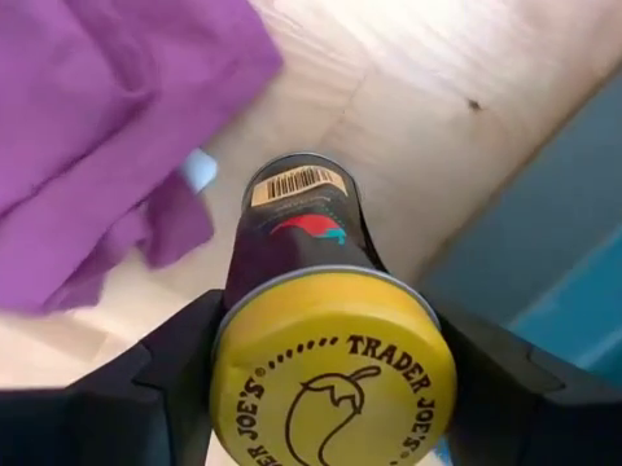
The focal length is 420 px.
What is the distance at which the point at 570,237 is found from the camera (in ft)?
0.43

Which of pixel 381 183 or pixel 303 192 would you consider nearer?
pixel 303 192

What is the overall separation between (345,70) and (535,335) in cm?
17.4

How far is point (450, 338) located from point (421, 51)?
0.420 ft

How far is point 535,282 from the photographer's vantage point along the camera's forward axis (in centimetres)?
13.3

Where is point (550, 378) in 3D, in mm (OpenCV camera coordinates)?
(36, 22, 64)

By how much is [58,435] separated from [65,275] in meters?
0.16

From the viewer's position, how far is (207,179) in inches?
7.43

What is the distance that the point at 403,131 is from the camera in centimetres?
18.4

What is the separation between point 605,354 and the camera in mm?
237

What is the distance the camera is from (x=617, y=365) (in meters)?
0.23

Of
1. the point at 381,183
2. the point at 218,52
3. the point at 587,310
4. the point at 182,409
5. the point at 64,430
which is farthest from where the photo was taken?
the point at 587,310

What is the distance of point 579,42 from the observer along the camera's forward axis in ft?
0.56

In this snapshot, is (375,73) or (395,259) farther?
(395,259)

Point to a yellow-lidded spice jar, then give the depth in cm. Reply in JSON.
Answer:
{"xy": [320, 322], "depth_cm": 6.9}

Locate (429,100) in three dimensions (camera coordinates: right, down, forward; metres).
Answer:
(0.049, -0.056, 0.179)

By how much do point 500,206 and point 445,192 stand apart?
0.03 meters

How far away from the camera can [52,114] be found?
0.482ft
